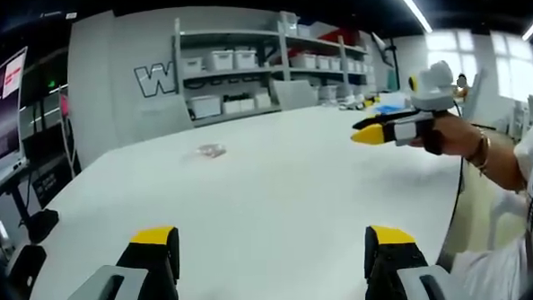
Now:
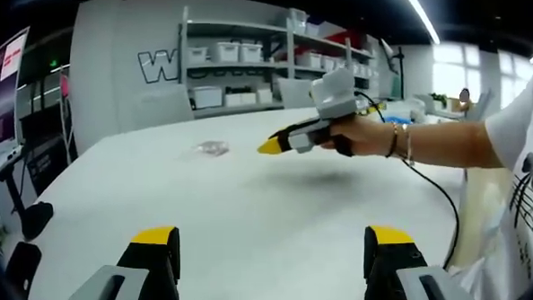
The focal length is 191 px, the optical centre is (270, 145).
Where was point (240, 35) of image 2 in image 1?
[233, 43]
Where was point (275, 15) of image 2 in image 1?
[267, 20]
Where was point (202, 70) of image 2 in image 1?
[198, 80]
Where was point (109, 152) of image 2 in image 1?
[112, 164]
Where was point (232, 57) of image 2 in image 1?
[227, 65]
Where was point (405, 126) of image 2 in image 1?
moved
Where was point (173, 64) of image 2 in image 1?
[170, 76]
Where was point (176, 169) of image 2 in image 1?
[176, 174]
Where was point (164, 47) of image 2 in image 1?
[159, 60]
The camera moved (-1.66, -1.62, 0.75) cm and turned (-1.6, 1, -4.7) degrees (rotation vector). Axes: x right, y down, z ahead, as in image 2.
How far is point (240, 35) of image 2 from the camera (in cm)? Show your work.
Match in image 1: (233, 43)
Lens distortion: too large to triangulate
Depth: about 253.2 cm
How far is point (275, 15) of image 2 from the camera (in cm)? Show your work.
Match in image 1: (267, 20)
Lens distortion: too large to triangulate
Depth: about 300.2 cm
